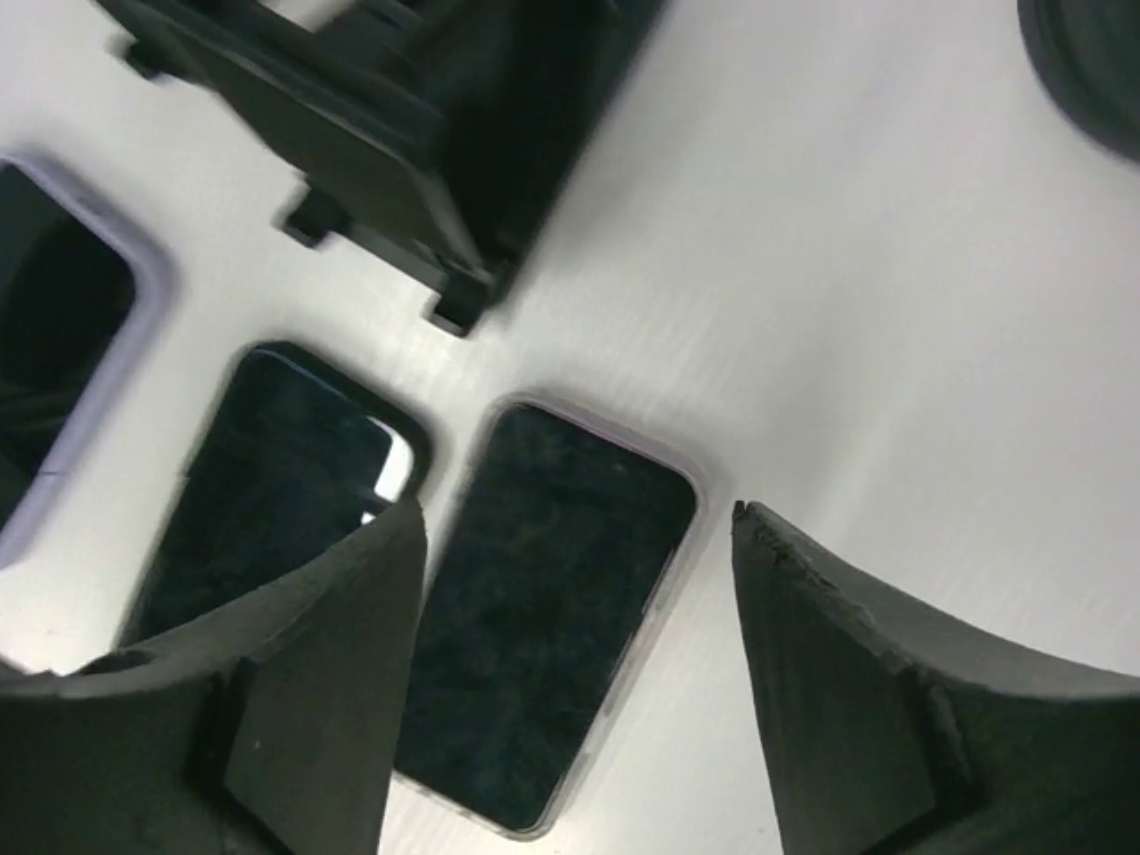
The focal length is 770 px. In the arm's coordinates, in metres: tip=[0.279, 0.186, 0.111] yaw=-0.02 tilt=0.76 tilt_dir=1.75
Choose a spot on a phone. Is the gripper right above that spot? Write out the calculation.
Phone: pixel (47, 307)
Where the gripper would land: (638, 439)
Offset right in the image ≈ -0.202 m
Offset up in the image ≈ 0.042 m
Image right, in the arm's axes = (cos(yaw), sin(yaw)) = (cos(-0.02), sin(-0.02)) = (1.000, -0.020)
Image up, in the arm's axes = (-sin(yaw), cos(yaw)) = (0.020, 1.000)
Move = offset right * image right + offset up * image up = -0.202 * (1.000, -0.020) + 0.042 * (0.020, 1.000) = (-0.201, 0.046) m
New position = tip + move = (0.279, 0.186) + (-0.201, 0.046) = (0.078, 0.232) m
Length of the move = sqrt((-0.201)^2 + 0.046^2) = 0.206 m
Lined up (within 0.02 m)? 0.206 >= 0.02, so no
